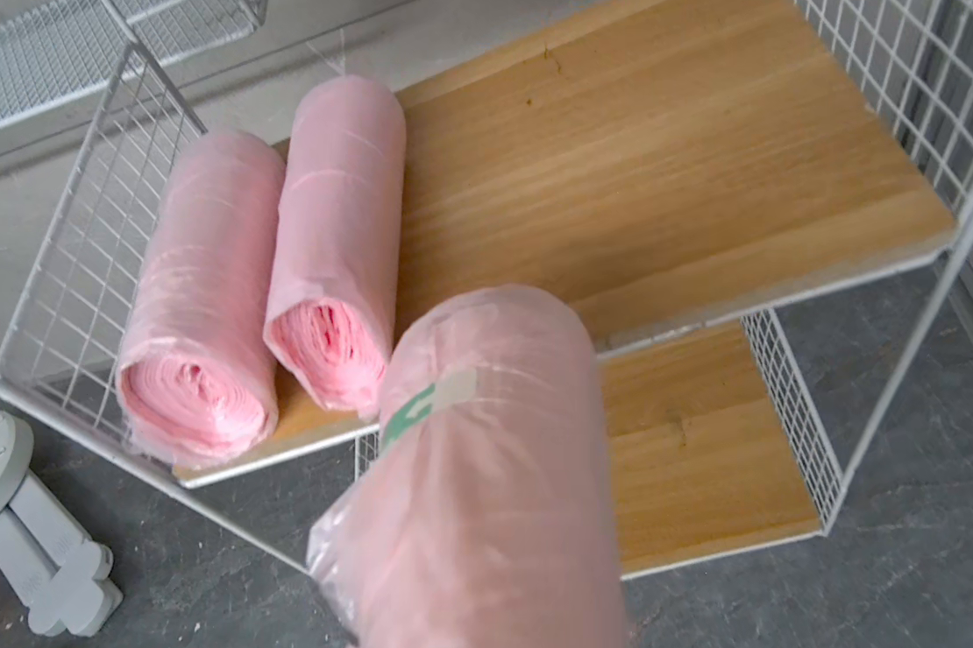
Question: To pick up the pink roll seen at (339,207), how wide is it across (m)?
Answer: Just about 0.040 m.

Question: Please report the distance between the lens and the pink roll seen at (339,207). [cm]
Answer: The pink roll seen at (339,207) sits about 20.0 cm away.

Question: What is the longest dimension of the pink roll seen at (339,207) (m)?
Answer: Roughly 0.133 m.

